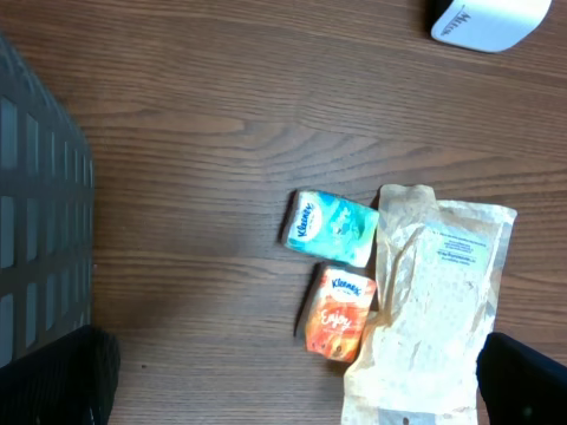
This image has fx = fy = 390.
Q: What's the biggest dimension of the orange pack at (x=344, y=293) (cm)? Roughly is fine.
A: Around 7 cm.
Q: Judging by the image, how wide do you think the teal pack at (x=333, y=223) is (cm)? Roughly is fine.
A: Around 7 cm.
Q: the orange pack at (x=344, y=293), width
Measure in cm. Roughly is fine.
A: Around 5 cm.
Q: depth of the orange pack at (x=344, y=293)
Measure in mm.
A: Around 333 mm.
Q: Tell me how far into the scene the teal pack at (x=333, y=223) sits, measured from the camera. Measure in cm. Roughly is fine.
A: Around 33 cm.
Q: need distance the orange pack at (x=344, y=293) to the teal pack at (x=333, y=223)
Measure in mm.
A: Around 62 mm.
